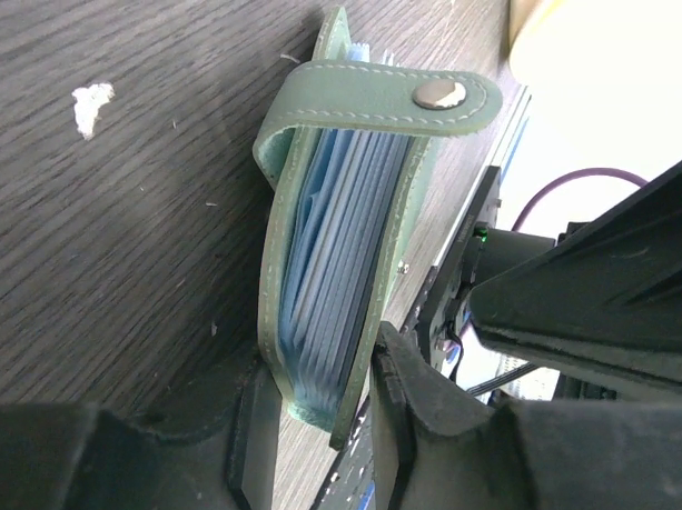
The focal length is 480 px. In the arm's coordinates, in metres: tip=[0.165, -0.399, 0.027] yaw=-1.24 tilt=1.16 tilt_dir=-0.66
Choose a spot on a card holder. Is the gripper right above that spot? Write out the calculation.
Card holder: pixel (354, 127)
Where the gripper would land: (321, 327)
Gap right in the image ≈ -0.025 m, after correcting for the viewing angle (in raw pixels, the point is right of the landing spot)
Gap up in the image ≈ 0.062 m
Image right, in the arm's axes = (cos(yaw), sin(yaw)) = (cos(-1.24), sin(-1.24)) = (0.325, -0.946)
Image up, in the arm's axes = (-sin(yaw), cos(yaw)) = (0.946, 0.325)
Move = gap right · image right + gap up · image up = -0.025 · (0.325, -0.946) + 0.062 · (0.946, 0.325) = (0.051, 0.044) m
New position = tip + move = (0.165, -0.399) + (0.051, 0.044) = (0.216, -0.355) m
Distance to move = √(0.051² + 0.044²) = 0.067 m
Lined up (within 0.02 m)? 0.067 ≥ 0.02, so no
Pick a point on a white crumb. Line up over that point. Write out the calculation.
White crumb: pixel (95, 95)
Where the gripper would land: (321, 327)
Gap right in the image ≈ -0.059 m
Gap up in the image ≈ 0.068 m
Image right, in the arm's axes = (cos(yaw), sin(yaw)) = (cos(-1.24), sin(-1.24)) = (0.325, -0.946)
Image up, in the arm's axes = (-sin(yaw), cos(yaw)) = (0.946, 0.325)
Move = gap right · image right + gap up · image up = -0.059 · (0.325, -0.946) + 0.068 · (0.946, 0.325) = (0.045, 0.078) m
New position = tip + move = (0.165, -0.399) + (0.045, 0.078) = (0.210, -0.321) m
Distance to move = √(0.045² + 0.078²) = 0.090 m
Lined up before the move (within 0.02 m)? 0.090 ≥ 0.02, so no
